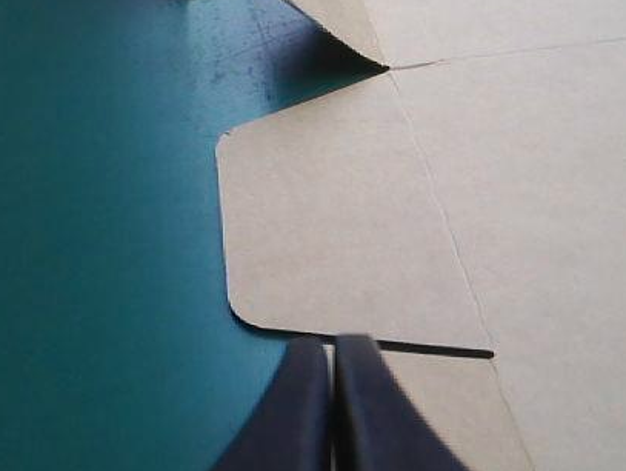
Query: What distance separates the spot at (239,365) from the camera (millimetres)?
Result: 296 mm
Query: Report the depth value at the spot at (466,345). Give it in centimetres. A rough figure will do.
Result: 30 cm
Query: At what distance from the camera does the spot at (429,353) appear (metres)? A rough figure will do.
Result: 0.30 m
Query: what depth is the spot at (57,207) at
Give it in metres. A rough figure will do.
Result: 0.36 m
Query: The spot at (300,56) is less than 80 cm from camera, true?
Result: yes
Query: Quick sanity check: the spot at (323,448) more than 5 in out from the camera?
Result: no
